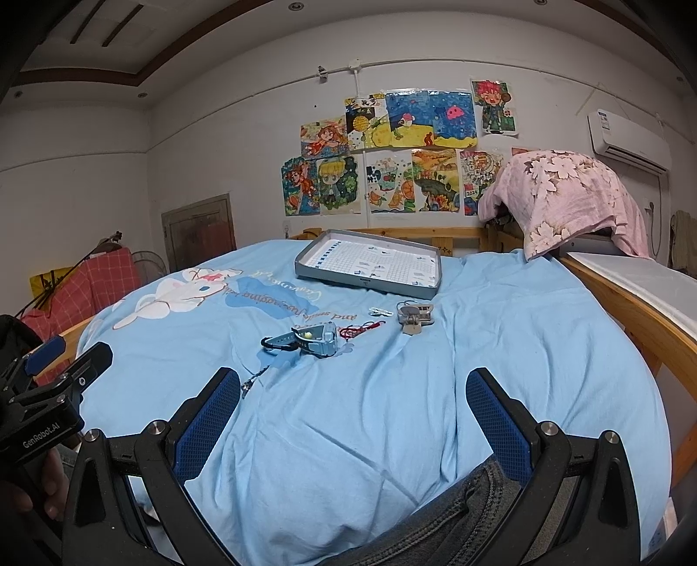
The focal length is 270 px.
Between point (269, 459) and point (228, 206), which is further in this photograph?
point (228, 206)

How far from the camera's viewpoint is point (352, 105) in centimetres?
132.0

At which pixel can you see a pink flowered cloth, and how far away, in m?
(566,196), 0.548 m

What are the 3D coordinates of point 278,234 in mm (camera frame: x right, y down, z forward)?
(-489, -407, 1742)

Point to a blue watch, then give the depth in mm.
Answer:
(312, 341), 386 mm

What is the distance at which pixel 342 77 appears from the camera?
126.2 centimetres

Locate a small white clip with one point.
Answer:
[379, 311]

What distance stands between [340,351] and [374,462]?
0.571 feet

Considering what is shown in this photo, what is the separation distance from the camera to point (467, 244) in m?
1.394

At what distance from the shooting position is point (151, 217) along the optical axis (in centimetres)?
208.2

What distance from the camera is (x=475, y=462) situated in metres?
0.210

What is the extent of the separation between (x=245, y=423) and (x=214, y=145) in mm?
2112

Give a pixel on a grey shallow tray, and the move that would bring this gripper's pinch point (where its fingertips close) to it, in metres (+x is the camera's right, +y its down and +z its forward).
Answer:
[366,279], offset (0.035, -0.070, 0.477)

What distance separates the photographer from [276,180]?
1611 millimetres

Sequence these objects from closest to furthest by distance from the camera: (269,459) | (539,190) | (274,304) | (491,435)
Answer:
(491,435)
(269,459)
(274,304)
(539,190)

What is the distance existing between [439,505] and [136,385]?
1.278 feet

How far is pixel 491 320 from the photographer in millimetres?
390

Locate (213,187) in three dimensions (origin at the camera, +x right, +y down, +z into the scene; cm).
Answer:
(-106.4, -82.8, 177.0)

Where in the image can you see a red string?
[362, 329]

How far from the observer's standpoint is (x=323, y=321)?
48.9 centimetres

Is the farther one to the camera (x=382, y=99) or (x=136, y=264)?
(x=136, y=264)

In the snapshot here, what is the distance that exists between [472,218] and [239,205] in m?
1.551
